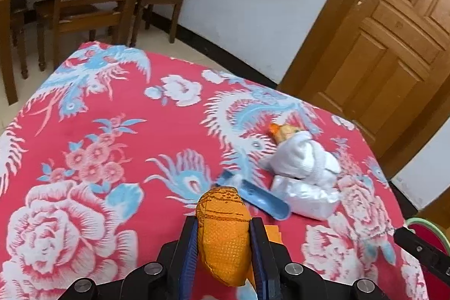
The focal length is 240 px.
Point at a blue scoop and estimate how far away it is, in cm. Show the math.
Position in the image: (251, 193)
Edges: (220, 175), (290, 215)
Span in pixels = √((290 - 220)² + (215 - 175)²) = 81 px
Real span ≈ 7.6 cm
Distance = focal length · real span / span in pixels = 240 · 7.6 / 81 = 22.5 cm
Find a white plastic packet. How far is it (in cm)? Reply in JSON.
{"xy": [313, 201], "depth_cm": 22.1}
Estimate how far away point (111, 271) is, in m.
0.14
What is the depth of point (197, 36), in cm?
165.1
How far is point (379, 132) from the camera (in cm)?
139.0
